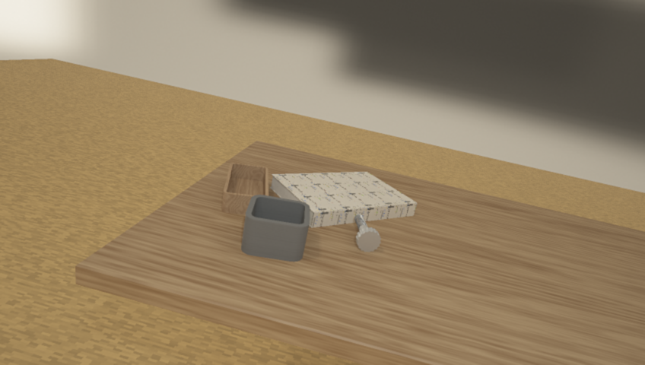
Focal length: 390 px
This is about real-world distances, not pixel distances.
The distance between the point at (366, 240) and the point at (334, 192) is 16.7 cm.
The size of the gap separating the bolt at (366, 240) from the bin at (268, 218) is 8.2 cm.
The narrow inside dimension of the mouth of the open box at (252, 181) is 6.5 cm.
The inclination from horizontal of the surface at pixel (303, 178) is 0 deg.
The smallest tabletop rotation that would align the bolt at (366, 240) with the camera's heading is 11 deg.
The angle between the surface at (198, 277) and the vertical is 90 deg.
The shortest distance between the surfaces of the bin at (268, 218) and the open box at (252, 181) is 3.7 cm.
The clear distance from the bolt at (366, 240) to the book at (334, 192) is 1.3 cm.
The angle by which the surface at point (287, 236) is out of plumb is 0 deg.
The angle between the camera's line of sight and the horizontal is 20 deg.
